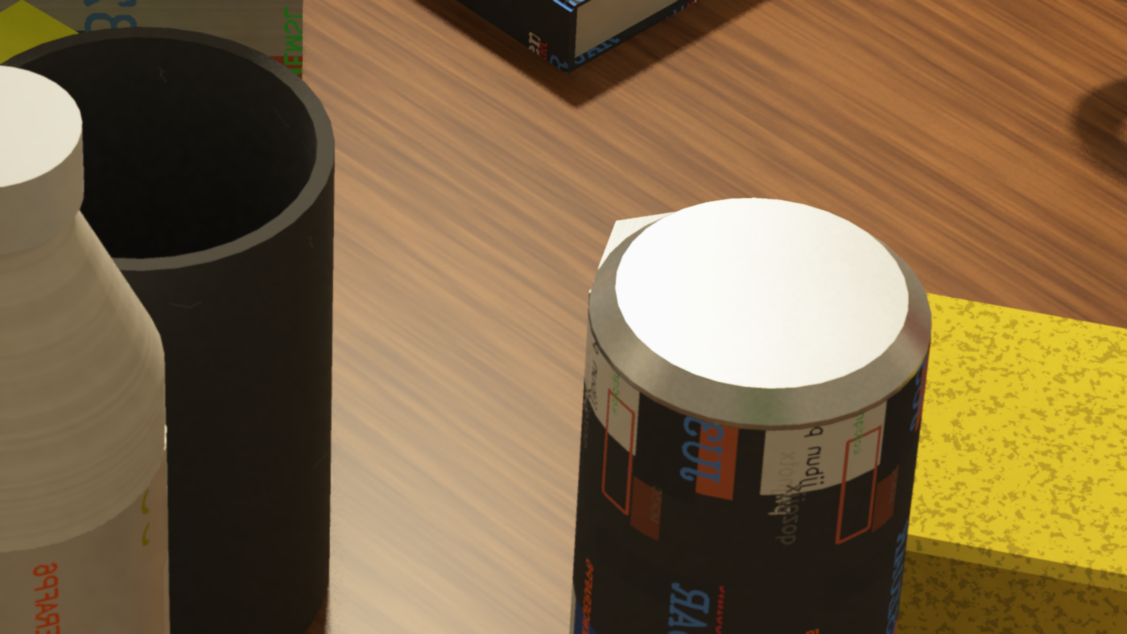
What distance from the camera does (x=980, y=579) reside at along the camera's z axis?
0.831 meters

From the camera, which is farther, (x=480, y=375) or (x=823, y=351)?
(x=480, y=375)

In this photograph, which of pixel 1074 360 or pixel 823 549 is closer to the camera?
pixel 823 549

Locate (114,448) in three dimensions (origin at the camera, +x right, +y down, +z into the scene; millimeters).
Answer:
(-70, 20, 741)

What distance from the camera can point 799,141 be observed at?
979 millimetres

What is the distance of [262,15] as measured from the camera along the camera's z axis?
963mm

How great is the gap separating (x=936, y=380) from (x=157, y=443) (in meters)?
0.170

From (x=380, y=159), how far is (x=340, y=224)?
0.88 inches

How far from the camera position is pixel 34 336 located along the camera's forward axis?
0.728 meters

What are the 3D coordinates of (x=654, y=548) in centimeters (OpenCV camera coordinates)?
(1.4, 3.6, 74.0)

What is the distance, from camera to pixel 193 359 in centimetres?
80.1

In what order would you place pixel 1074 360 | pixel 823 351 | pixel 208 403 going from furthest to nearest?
1. pixel 1074 360
2. pixel 208 403
3. pixel 823 351

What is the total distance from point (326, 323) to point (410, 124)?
15.6 centimetres

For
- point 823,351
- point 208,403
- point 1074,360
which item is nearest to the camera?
point 823,351

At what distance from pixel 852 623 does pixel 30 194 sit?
0.481ft

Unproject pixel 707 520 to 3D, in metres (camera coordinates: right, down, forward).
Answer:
(0.022, 0.031, 0.731)

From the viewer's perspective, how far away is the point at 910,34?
100.8 cm

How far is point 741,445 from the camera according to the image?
720 mm

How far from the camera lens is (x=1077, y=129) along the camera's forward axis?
3.235 ft

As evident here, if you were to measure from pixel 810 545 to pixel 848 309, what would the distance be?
0.037 m

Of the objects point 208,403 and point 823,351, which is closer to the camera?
point 823,351

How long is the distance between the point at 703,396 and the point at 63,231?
10.1 centimetres

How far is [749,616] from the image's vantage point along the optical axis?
0.743m
